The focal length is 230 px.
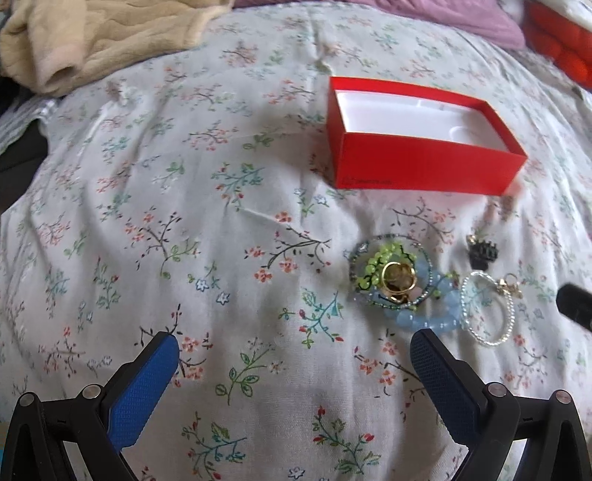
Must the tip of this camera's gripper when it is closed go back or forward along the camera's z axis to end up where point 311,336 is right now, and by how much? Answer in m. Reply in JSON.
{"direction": "forward", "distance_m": 0.029}

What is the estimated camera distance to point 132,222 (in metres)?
0.207

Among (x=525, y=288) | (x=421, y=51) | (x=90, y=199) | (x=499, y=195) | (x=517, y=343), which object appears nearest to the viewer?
(x=517, y=343)

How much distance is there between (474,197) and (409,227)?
0.086m

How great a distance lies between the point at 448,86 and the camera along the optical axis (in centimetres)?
29.6

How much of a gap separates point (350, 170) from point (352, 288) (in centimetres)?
8.9

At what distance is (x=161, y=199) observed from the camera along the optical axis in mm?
215

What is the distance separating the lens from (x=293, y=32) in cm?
32.3

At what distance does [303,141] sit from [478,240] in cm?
17.8

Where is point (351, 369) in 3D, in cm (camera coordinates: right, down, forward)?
(3.3, 7.3, 15.0)

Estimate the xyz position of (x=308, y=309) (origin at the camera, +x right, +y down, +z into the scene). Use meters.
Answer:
(0.008, 0.039, 0.167)

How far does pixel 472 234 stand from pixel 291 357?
0.574 ft

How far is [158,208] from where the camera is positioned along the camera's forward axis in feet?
0.690

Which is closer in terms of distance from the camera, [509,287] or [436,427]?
[436,427]

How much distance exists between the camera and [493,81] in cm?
30.5

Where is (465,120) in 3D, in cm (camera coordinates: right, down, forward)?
(17.4, -13.2, 21.5)

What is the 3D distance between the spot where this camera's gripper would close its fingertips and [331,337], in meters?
0.042

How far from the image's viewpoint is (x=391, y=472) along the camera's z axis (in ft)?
0.370

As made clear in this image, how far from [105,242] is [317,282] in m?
0.190

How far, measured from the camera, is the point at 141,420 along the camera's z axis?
0.214 ft

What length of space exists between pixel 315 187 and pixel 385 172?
0.189 ft

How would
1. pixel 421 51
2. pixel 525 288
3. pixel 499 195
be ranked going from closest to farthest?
pixel 525 288
pixel 499 195
pixel 421 51

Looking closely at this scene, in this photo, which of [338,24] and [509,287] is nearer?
[509,287]

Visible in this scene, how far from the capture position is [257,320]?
0.164 meters

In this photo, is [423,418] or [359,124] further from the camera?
[359,124]

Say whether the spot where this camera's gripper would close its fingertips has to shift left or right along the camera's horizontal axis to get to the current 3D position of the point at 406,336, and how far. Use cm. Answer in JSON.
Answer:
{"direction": "right", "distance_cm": 7.2}

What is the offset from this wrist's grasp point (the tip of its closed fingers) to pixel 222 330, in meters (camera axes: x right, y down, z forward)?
(-0.046, 0.017, 0.030)
